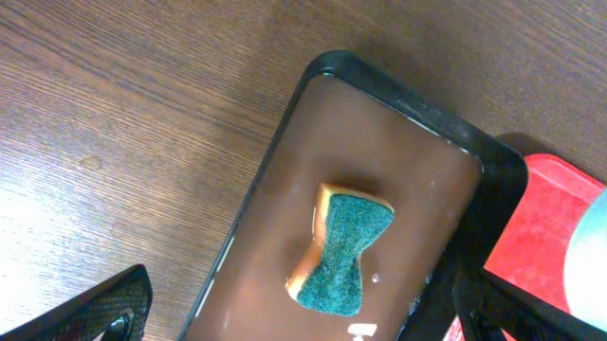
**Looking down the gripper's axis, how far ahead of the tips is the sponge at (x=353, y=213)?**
0.114 meters more.

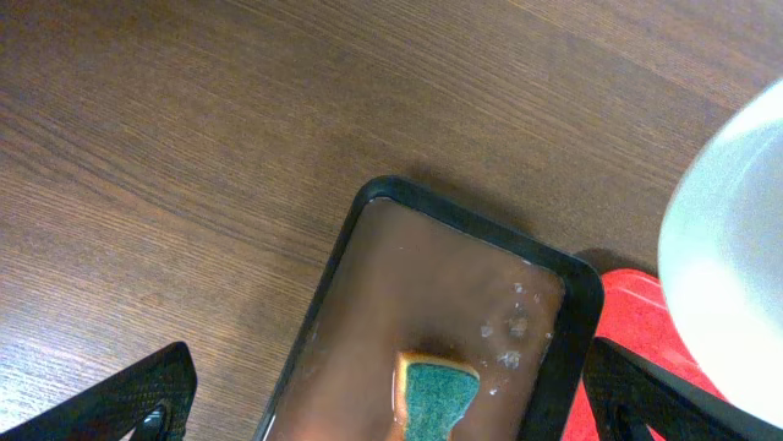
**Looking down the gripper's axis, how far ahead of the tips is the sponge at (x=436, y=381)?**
0.117 meters more.

